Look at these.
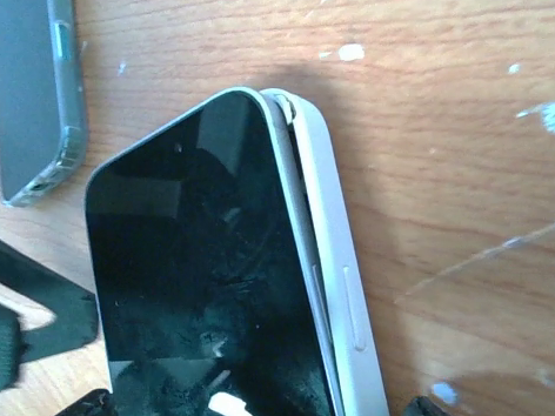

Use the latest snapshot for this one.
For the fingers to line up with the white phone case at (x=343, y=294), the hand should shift 0.7 inches right.
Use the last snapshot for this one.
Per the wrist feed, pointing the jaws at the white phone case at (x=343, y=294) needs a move up.
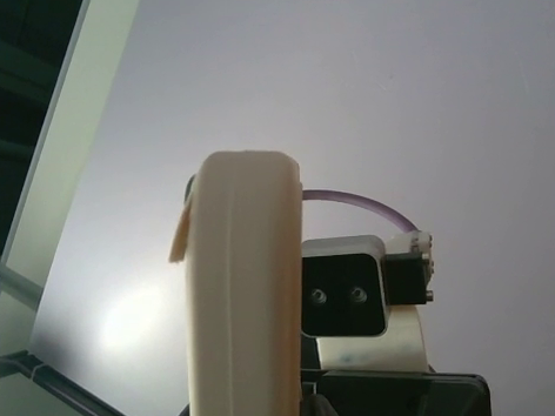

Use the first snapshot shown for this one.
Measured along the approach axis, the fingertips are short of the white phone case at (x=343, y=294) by 0.4 inches.
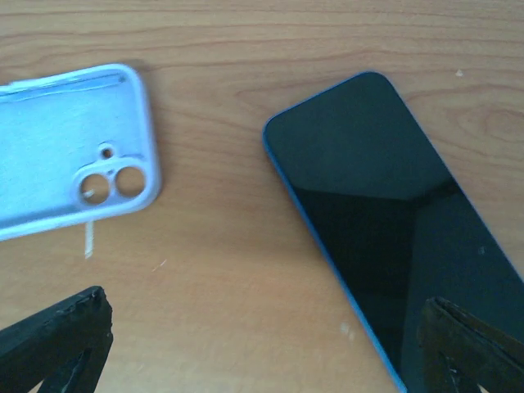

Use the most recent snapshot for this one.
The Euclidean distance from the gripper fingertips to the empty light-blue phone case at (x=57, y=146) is 5.4 inches.
